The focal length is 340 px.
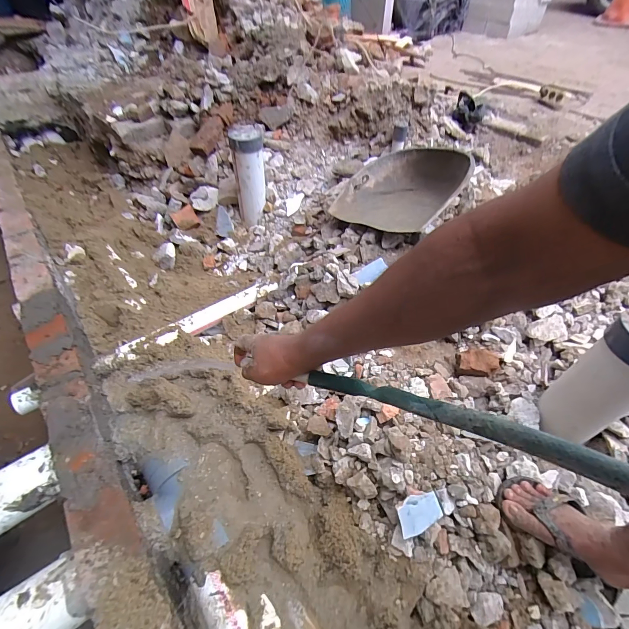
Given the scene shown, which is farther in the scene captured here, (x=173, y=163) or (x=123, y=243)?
(x=173, y=163)

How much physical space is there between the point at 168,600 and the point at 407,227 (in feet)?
3.233

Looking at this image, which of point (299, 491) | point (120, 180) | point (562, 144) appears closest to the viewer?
point (299, 491)

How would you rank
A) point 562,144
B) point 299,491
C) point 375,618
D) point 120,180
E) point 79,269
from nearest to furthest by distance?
point 375,618 < point 299,491 < point 79,269 < point 562,144 < point 120,180

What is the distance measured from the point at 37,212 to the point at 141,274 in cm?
60.1

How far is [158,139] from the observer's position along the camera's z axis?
158.8 centimetres

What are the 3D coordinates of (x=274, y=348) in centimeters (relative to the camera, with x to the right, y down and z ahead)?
(-4.8, 4.1, 40.9)

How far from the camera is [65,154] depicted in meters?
1.951

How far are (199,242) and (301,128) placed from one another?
676 millimetres

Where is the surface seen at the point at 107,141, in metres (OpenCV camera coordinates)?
(-1.020, -0.854, 1.669)

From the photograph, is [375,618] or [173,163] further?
[173,163]

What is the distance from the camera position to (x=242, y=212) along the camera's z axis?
4.587ft

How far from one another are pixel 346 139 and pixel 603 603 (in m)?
1.625

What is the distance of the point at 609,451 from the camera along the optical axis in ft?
2.346

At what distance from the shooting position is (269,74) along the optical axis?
1.534 m

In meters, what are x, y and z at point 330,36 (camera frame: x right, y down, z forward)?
(0.075, -1.317, 1.608)

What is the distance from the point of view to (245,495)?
68.4cm

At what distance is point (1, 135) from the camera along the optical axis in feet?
6.205

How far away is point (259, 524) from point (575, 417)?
659 mm

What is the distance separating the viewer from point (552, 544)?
0.571m

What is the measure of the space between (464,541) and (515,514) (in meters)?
0.100

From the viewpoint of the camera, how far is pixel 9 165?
167.2cm

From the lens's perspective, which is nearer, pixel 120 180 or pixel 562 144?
pixel 562 144
